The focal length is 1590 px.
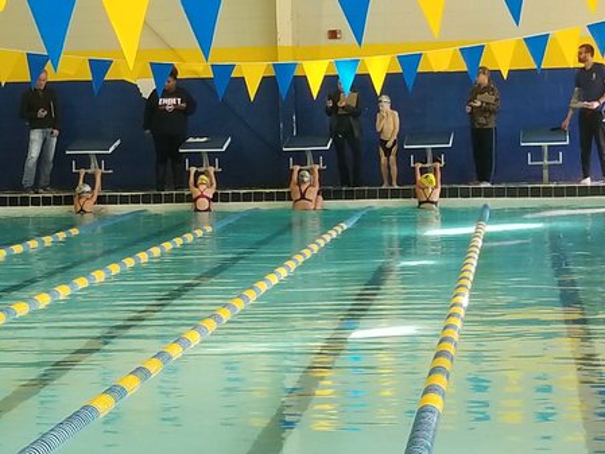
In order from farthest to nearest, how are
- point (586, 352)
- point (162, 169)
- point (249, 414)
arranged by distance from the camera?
1. point (162, 169)
2. point (586, 352)
3. point (249, 414)

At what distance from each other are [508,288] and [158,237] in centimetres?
491

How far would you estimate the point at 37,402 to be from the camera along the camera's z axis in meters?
5.96

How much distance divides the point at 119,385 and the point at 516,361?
171 cm

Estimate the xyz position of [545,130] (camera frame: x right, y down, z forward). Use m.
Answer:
(2.65, -1.06, 17.47)

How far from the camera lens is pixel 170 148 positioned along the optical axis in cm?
1727

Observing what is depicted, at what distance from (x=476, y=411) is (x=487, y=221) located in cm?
853

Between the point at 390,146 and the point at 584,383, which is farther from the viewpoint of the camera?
the point at 390,146

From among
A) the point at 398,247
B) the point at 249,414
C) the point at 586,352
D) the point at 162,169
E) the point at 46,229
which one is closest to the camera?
the point at 249,414

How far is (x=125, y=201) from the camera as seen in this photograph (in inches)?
673

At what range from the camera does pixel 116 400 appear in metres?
5.67

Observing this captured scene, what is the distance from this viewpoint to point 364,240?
1247 cm

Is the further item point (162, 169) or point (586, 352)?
point (162, 169)

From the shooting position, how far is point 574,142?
58.2 ft

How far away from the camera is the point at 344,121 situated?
56.5ft

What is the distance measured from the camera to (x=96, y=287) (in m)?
9.66

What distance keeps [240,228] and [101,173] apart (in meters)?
4.58

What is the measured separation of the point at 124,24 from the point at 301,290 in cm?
219

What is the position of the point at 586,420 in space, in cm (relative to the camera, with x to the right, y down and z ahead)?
(96, 66, 542)

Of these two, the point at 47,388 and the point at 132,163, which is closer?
the point at 47,388

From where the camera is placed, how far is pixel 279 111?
18139 millimetres

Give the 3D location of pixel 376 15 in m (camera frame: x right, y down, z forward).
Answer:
(0.83, -2.38, 17.90)

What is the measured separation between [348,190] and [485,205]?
1.64 m
